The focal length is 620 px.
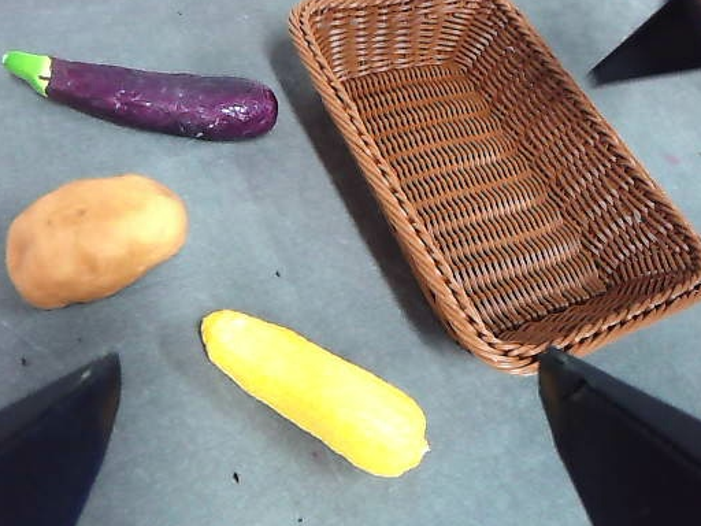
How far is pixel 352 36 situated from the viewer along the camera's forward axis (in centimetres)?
46.7

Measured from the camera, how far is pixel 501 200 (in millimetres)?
459

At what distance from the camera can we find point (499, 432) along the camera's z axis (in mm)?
374

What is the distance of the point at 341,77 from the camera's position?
19.09 inches

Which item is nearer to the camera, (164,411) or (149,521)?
(149,521)

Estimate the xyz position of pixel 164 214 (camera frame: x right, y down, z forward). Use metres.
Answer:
(-0.100, -0.026, 0.333)

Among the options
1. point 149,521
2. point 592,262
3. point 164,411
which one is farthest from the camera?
point 592,262

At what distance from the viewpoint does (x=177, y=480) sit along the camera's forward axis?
0.31m

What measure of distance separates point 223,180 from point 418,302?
6.04 inches

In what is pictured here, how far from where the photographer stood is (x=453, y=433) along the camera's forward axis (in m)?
0.36

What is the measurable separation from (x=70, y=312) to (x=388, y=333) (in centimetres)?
18.5

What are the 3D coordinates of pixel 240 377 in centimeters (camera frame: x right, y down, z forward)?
(-5.8, 6.0, 32.5)

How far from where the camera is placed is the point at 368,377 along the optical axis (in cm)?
32.6

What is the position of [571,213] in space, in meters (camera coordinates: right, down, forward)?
(0.162, -0.037, 0.461)

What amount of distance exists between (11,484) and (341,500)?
0.26 m

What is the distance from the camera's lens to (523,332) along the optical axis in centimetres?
38.7

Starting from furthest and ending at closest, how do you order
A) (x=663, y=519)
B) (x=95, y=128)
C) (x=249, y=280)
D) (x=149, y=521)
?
1. (x=95, y=128)
2. (x=249, y=280)
3. (x=149, y=521)
4. (x=663, y=519)

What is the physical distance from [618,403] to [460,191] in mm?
359

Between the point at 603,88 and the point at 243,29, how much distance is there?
33.5cm

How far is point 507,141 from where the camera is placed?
0.49 meters

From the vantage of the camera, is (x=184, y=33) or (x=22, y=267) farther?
(x=184, y=33)

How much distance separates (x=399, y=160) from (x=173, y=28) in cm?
20.7

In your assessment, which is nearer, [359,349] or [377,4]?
[359,349]
